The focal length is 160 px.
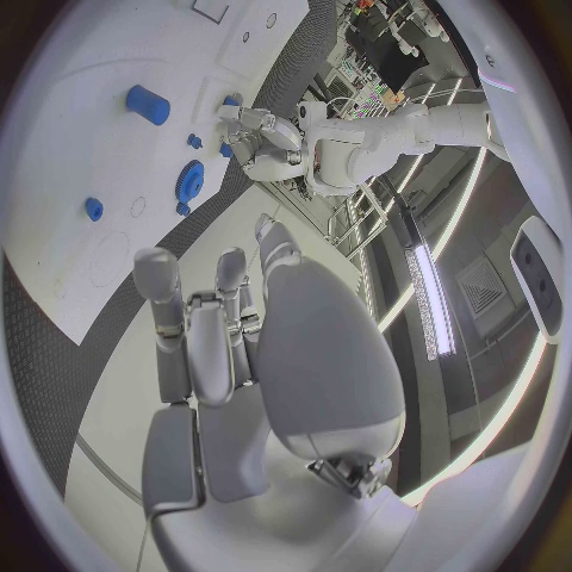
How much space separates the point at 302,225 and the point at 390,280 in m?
1.99

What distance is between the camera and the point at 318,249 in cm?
123.6

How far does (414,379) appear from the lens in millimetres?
1732

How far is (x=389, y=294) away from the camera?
2277 mm

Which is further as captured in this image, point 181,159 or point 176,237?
point 176,237

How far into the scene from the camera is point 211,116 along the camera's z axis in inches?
6.64

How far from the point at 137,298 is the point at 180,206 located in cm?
18.2

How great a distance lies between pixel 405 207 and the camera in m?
0.57

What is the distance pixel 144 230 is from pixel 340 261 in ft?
4.31

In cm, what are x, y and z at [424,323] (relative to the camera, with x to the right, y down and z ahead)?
(56.1, 11.6, 47.4)

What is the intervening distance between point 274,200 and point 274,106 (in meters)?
0.91

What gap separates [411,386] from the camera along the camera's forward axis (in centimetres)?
172.7

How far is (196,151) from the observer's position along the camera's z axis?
201mm

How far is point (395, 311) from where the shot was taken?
4.807ft

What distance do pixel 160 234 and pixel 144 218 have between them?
0.07 metres

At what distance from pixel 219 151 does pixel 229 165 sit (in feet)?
0.33

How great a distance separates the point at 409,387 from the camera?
1.75 meters

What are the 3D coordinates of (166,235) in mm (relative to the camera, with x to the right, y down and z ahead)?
(-225, -81, 265)

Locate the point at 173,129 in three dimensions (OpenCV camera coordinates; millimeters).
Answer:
(-127, -149, 130)
